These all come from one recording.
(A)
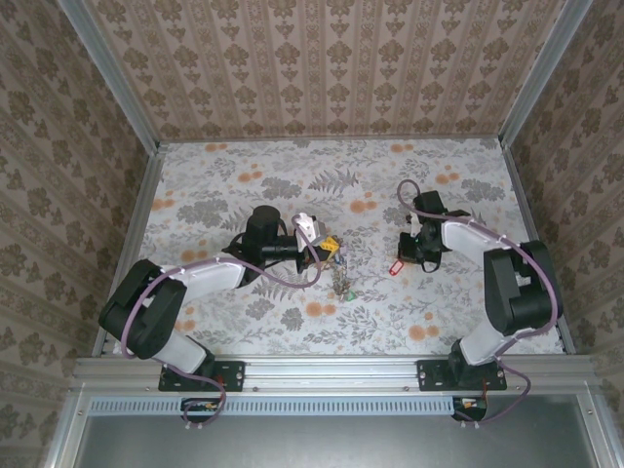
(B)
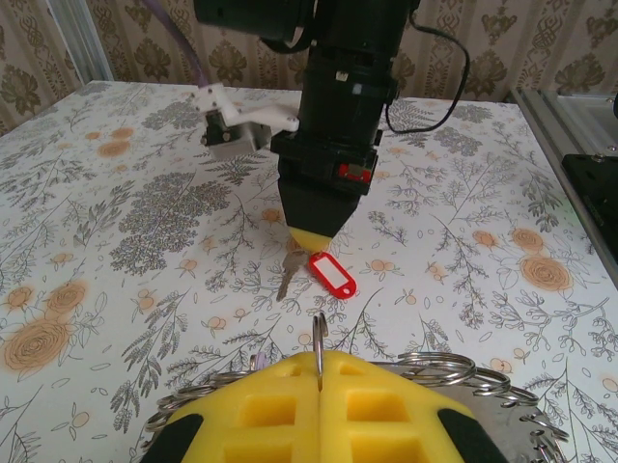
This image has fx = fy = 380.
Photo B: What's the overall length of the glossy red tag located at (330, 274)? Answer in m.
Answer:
~0.048 m
